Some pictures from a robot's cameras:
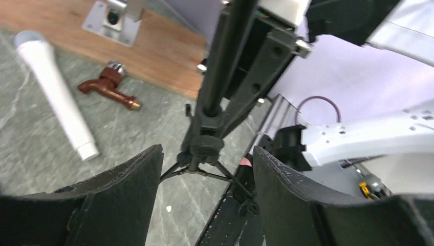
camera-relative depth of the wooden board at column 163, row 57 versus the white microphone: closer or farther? farther
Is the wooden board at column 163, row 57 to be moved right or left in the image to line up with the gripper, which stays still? right
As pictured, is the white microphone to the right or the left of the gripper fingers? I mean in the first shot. left
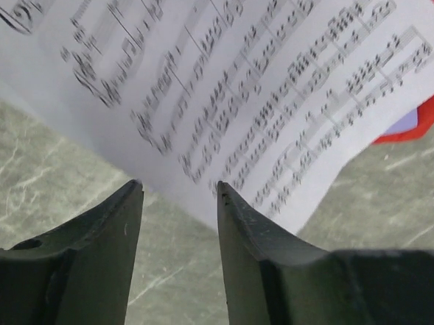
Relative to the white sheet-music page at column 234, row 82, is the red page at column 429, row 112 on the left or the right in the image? right
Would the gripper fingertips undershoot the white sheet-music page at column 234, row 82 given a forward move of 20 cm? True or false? false
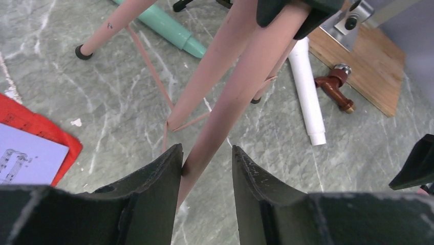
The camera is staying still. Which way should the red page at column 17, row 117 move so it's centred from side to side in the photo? right
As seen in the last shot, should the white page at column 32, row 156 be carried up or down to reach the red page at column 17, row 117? up
